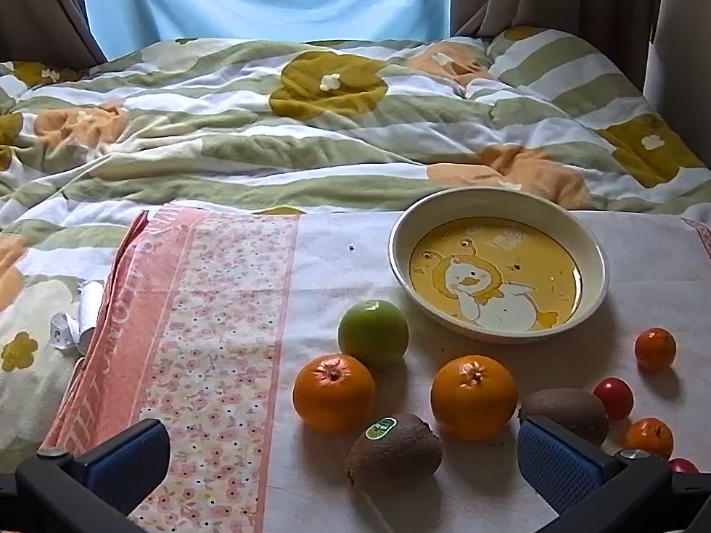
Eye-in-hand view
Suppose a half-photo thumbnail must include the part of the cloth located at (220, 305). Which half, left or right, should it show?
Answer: left
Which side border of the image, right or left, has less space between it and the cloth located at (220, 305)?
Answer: left
